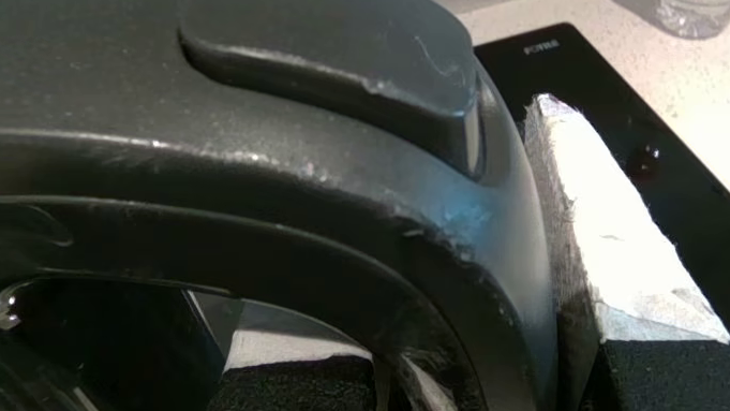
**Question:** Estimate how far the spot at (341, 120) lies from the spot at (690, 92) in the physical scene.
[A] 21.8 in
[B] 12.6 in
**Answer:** A

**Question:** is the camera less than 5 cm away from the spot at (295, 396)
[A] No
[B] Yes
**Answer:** A

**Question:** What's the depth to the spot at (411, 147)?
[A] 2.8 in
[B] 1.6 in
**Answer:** A

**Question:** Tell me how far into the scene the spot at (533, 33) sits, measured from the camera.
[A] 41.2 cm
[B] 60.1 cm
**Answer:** B

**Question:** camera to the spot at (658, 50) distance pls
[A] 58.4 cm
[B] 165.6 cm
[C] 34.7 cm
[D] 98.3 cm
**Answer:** A

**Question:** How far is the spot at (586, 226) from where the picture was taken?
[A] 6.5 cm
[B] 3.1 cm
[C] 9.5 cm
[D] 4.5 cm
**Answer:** C

